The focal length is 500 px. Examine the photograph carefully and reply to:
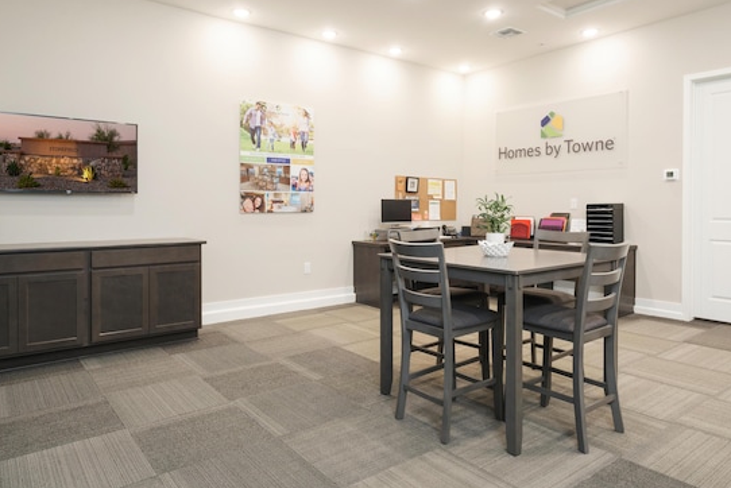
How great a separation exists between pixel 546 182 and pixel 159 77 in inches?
178

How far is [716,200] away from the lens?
16.3 feet

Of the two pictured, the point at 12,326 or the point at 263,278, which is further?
the point at 263,278

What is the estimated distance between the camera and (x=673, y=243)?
203 inches

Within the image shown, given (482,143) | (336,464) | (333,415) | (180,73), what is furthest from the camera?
(482,143)

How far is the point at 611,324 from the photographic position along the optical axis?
2.62 meters

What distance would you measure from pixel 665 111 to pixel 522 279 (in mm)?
3961

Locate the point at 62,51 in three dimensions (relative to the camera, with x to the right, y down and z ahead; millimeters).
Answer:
(-2524, -1601, 4123)

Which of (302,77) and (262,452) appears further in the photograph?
(302,77)

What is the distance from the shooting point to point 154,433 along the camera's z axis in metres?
2.59

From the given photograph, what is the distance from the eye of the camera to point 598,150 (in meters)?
5.72

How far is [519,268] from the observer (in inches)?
95.3

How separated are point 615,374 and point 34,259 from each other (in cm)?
379

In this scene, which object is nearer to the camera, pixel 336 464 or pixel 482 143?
pixel 336 464

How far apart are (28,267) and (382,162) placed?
13.1 ft

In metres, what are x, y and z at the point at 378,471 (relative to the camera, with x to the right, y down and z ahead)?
(0.06, 1.00, 2.22)

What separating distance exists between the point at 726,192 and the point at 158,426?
17.4ft

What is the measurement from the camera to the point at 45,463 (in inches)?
89.4

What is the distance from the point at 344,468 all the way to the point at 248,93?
4.06 metres

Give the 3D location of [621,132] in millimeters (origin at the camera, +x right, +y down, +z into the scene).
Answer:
(2793, -1218, 5524)

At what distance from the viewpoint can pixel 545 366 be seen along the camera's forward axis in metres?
2.85

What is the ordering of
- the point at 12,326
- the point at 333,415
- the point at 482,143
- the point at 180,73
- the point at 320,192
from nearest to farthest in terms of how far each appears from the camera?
the point at 333,415 < the point at 12,326 < the point at 180,73 < the point at 320,192 < the point at 482,143

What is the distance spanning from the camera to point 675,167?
5122 millimetres
